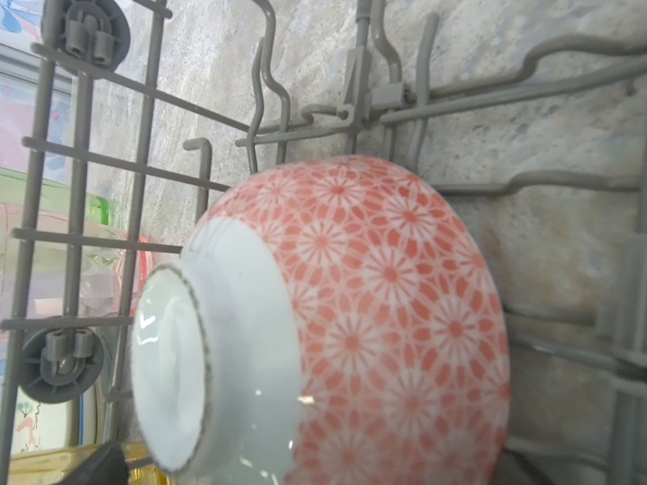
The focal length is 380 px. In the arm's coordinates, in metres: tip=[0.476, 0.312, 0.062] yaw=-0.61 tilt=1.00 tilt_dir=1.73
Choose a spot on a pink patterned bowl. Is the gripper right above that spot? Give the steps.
Pink patterned bowl: pixel (380, 330)
Where the gripper would land: (301, 464)
Error right in the image ≈ 0.032 m
Error up in the image ≈ 0.031 m
Image right, in the arm's axes = (cos(yaw), sin(yaw)) = (cos(-0.61), sin(-0.61)) = (0.820, -0.573)
Image up, in the arm's axes = (-sin(yaw), cos(yaw)) = (0.573, 0.820)
Move = error right × image right + error up × image up = 0.032 × (0.820, -0.573) + 0.031 × (0.573, 0.820) = (0.044, 0.007) m
Goal = tip + move = (0.476, 0.312) + (0.044, 0.007) = (0.520, 0.319) m
Length of the move = √(0.044² + 0.007²) = 0.045 m
Lined up (within 0.02 m)? 0.045 ≥ 0.02, so no
